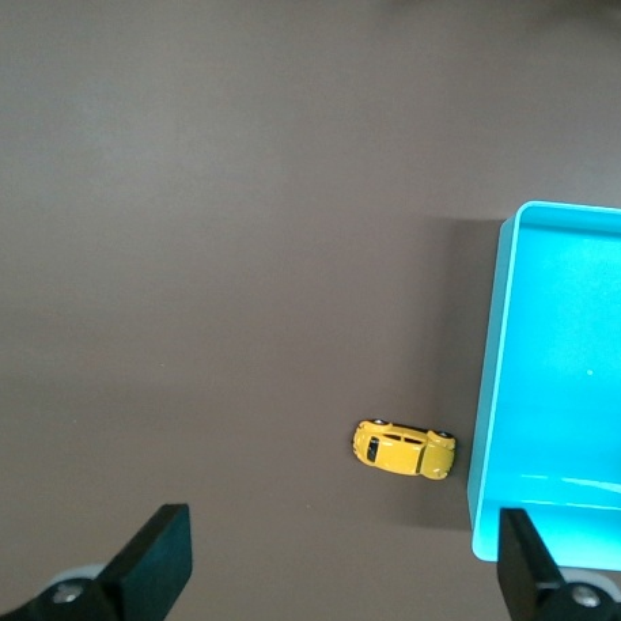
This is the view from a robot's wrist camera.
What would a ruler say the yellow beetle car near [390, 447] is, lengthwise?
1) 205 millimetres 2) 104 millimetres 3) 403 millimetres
2
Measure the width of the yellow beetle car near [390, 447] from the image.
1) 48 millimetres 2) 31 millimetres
1
